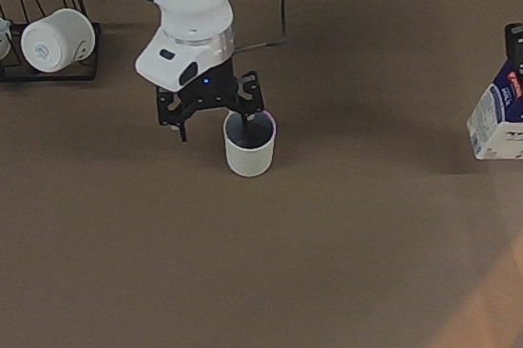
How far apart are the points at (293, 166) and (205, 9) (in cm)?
41.3
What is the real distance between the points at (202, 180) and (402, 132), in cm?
36.2
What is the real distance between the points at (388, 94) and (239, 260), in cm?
41.4
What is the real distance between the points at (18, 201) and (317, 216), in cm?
48.2
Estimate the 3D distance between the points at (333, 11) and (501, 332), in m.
0.657
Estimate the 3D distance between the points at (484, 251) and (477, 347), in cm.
14.5
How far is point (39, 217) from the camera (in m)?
0.923
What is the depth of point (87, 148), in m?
0.998
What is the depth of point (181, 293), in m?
0.860
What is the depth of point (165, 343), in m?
0.820
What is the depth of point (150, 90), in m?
1.073
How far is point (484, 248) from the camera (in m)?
0.907
